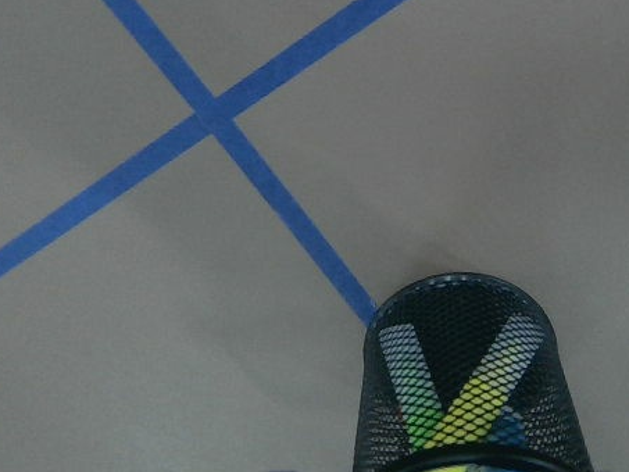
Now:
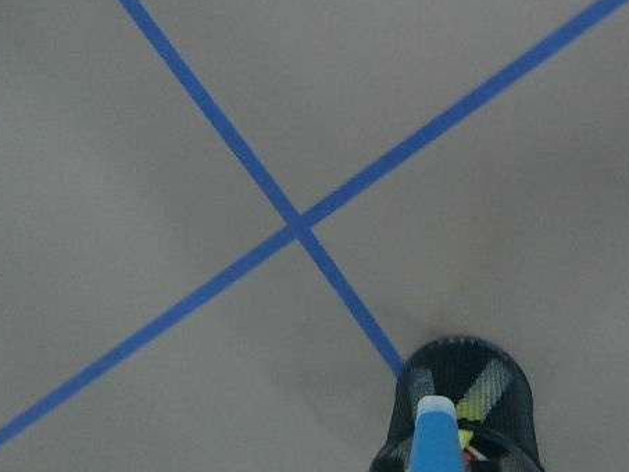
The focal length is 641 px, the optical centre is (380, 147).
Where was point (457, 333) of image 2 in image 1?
[458, 270]
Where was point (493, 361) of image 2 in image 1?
[515, 317]
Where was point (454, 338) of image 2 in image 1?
[453, 276]
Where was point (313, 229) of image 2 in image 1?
[236, 120]
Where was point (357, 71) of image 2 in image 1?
out of view
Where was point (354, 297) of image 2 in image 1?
[304, 219]
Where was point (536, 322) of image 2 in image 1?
[574, 253]
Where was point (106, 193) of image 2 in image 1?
out of view
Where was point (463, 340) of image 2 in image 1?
[465, 280]
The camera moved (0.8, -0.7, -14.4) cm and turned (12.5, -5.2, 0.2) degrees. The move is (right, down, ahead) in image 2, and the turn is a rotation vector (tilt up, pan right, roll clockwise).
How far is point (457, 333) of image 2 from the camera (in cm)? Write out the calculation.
In image 1: (458, 270)
Lens distortion: small
Corrected for the turn = (458, 270) rotated by (-12.5, 5.2, -0.2) degrees = (527, 427)
Parallax in y = 427 - 333 = 94 px
Pixels from centre = 427 - 147 = 280 px
Depth = (focal length * move down - pixels from centre * move ahead) / parallax = (641 * (-0.7) - 280 * (-14.4)) / 94 = (-448.7 - (-4032)) / 94 = 3583.3 / 94 = 38.1 cm
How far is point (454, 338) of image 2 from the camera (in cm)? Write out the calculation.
In image 1: (453, 276)
Lens distortion: small
Corrected for the turn = (453, 276) rotated by (-12.5, 5.2, -0.2) degrees = (521, 434)
Parallax in y = 434 - 338 = 96 px
Pixels from centre = 434 - 147 = 287 px
Depth = (focal length * move down - pixels from centre * move ahead) / parallax = (641 * (-0.7) - 287 * (-14.4)) / 96 = (-448.7 - (-4132.8)) / 96 = 3684.1 / 96 = 38.4 cm
